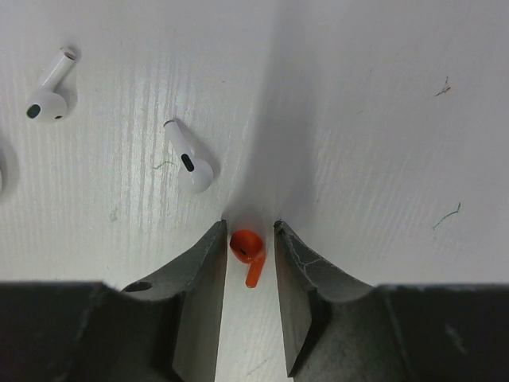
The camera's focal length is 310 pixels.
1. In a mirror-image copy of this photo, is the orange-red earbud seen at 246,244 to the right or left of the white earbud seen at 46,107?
Left.
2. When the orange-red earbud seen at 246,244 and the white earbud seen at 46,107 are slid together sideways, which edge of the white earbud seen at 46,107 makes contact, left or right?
Right.
